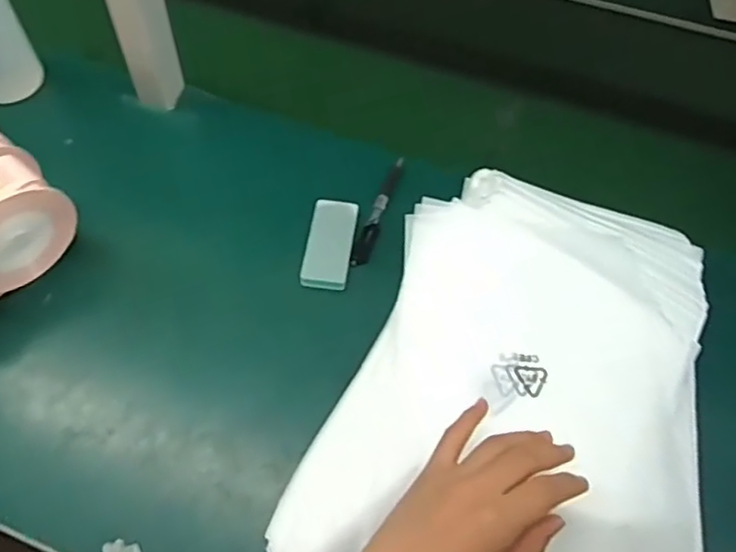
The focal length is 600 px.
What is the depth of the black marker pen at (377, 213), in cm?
62.0
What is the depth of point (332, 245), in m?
0.57
